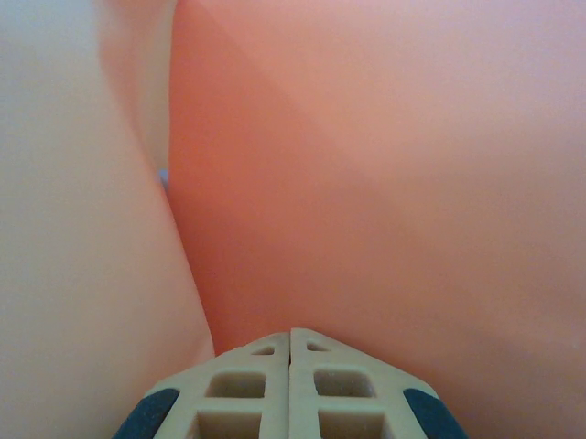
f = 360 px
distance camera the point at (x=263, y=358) 75 millimetres
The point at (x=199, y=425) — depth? 60 millimetres
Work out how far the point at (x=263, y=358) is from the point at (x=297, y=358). 7 millimetres
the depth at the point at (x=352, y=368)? 72 millimetres
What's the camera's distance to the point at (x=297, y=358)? 75 millimetres
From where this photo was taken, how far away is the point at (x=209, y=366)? 72 millimetres
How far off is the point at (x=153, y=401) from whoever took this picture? 60 millimetres
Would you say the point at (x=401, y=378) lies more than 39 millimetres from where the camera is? yep
